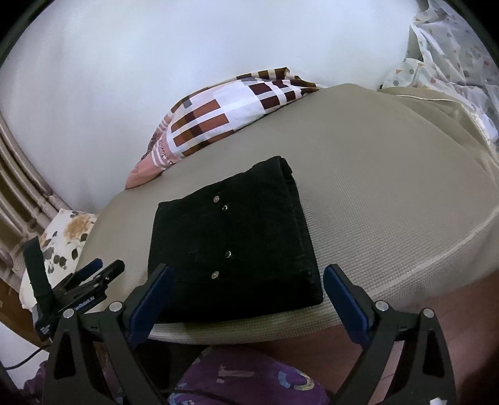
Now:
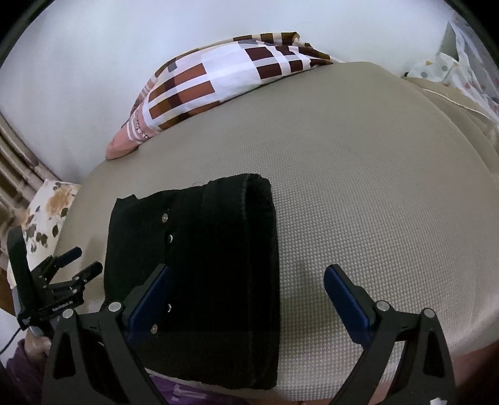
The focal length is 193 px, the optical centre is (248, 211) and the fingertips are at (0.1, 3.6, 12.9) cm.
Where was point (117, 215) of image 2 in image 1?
[164, 212]
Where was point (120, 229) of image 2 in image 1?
[169, 221]
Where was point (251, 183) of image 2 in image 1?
[281, 163]
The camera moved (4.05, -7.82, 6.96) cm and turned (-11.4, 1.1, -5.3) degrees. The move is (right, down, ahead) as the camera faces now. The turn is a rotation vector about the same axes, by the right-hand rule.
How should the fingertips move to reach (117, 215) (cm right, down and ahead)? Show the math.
In image 1: (164, 212)
Lens distortion: significant, but it mostly cancels in the depth
Corrected for the turn = (164, 212) rotated by (11.4, -1.1, 5.3) degrees = (160, 165)
Disparity in y = 165 - 215 = -50 px
Pixels from centre = 165 - 211 = -46 px
Depth = (focal length × move down - pixels from centre × move ahead) / disparity = (193 × (-7.82) - (-46) × 6.96) / (-50) = (-1509.26 - (-320.16)) / (-50) = -1189.1 / (-50) = 23.8 cm
Right of the camera ≈ -19.4 cm
Down from the camera ≈ 0.6 cm
Offset = (right, down, depth) - fingertips = (-19.4, 0.6, 23.8) - (0.1, 3.6, 12.9) = (-19.5, -3.0, 10.9) cm
Between the fingers? no
